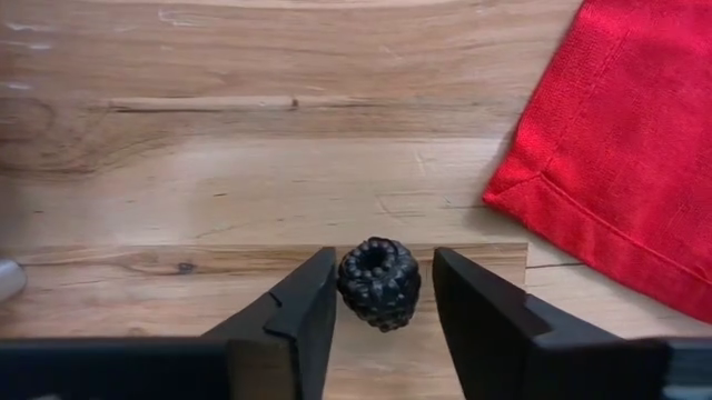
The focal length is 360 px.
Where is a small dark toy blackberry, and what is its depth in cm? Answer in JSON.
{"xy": [378, 282], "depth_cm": 9.8}
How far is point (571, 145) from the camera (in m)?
0.103
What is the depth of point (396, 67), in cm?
10.1
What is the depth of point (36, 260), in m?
0.113
